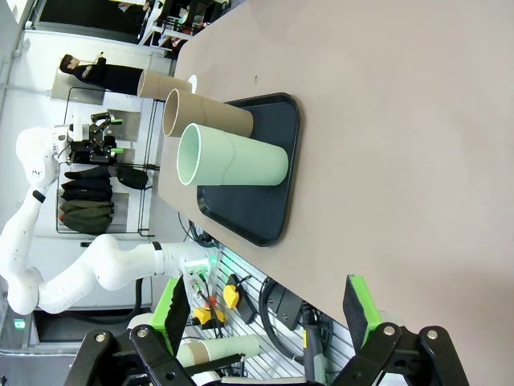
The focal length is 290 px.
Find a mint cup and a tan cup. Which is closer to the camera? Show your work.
Mint cup: at (214, 157), depth ≈ 37.7 cm
Tan cup: at (185, 108), depth ≈ 45.8 cm
Compare the depths: 37.7 < 45.8
Closer: mint cup
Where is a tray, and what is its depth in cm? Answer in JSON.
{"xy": [252, 211], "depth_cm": 54.5}
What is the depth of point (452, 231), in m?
0.251
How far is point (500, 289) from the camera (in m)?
0.200
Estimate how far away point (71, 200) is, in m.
3.447
